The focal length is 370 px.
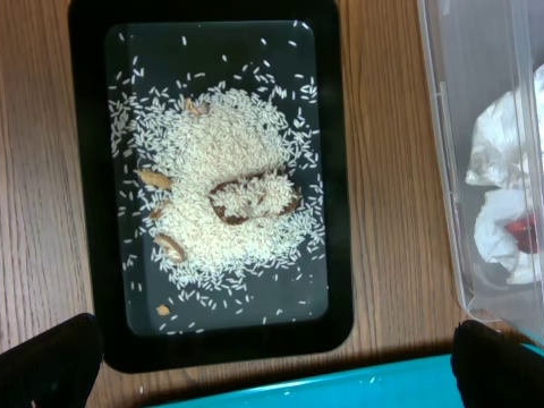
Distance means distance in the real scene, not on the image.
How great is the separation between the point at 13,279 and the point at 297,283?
0.735ft

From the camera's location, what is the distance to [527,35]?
22.5 centimetres

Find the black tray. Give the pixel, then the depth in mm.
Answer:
[85, 170], 285 mm

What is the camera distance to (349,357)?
0.318 m

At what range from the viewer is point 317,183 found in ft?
1.009

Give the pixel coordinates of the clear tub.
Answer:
(461, 170)

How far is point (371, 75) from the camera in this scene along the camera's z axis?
0.311m

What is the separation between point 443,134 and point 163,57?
243 mm

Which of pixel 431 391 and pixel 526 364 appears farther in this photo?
pixel 431 391

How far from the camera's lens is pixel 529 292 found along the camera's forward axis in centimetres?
29.9

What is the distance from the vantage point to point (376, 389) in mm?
320

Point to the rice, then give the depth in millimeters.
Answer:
[232,170], 297 millimeters

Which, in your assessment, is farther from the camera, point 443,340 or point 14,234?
point 443,340

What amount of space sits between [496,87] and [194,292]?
28.6 centimetres

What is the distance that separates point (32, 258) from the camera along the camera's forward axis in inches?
11.34

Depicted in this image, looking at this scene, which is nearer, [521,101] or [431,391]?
[521,101]

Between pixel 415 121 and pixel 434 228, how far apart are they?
0.095 meters

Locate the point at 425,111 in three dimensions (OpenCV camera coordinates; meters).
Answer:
(0.134, -0.080, 0.317)

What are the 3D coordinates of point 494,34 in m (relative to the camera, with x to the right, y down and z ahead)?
(0.165, -0.126, 0.268)

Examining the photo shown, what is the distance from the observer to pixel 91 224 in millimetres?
288
